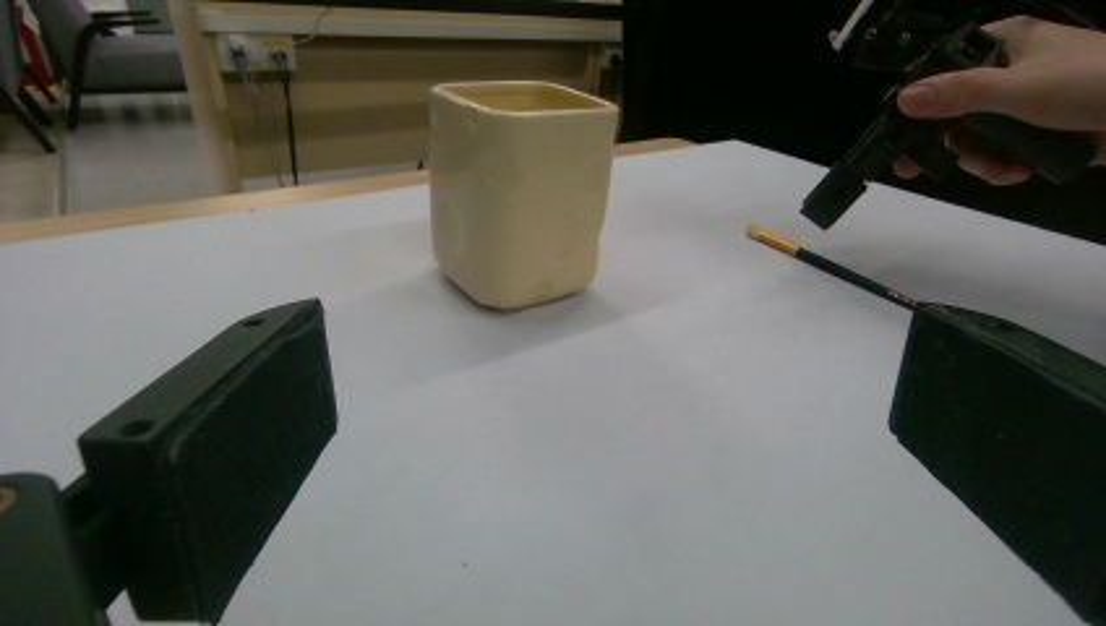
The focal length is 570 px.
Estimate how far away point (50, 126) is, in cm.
295.3
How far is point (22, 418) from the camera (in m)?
0.225
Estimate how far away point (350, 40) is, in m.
1.488
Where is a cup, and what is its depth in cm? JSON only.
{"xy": [523, 194], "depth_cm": 28.3}
